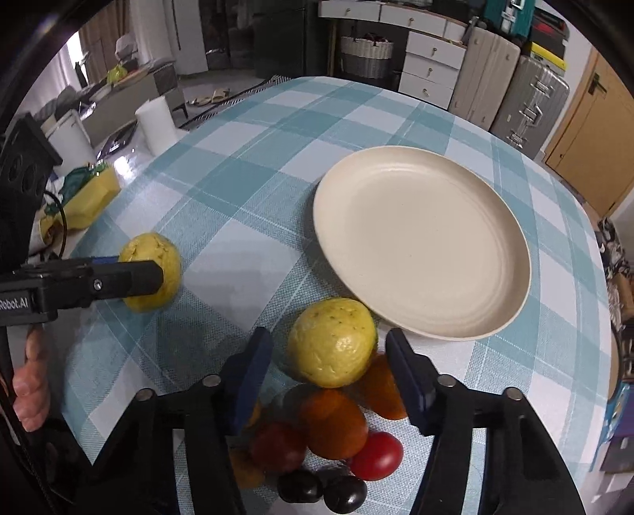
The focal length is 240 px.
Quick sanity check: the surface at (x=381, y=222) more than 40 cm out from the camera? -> no
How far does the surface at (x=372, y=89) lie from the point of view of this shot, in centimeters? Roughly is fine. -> around 36 cm
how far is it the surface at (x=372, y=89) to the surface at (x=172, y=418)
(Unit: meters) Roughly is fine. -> around 0.52 m
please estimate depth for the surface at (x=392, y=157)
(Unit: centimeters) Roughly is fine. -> around 22 cm
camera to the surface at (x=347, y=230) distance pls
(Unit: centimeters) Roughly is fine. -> around 19 cm
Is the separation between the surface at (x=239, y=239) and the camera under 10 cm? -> no
